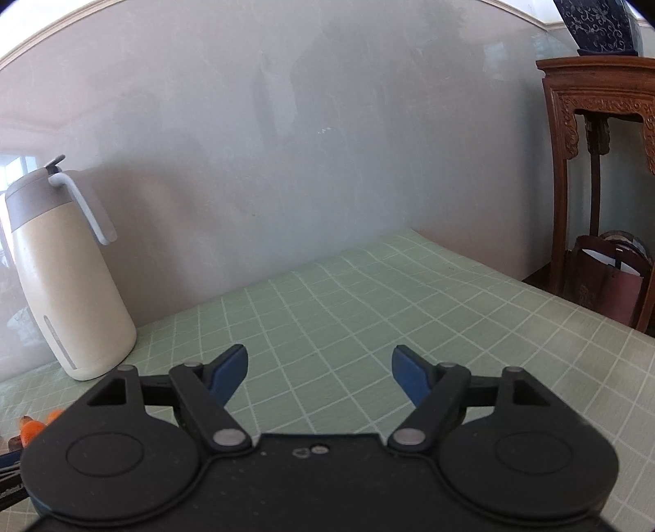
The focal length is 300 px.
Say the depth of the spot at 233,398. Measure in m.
0.236 meters, roughly.
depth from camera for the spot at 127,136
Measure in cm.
It's roughly 33.0 centimeters from the lens.
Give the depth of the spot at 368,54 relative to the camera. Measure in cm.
Roughly 40.9 centimeters.
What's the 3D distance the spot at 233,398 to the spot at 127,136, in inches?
roughly 14.6 inches
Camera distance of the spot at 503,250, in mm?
It's 651 millimeters away.
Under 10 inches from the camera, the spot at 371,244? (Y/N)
N
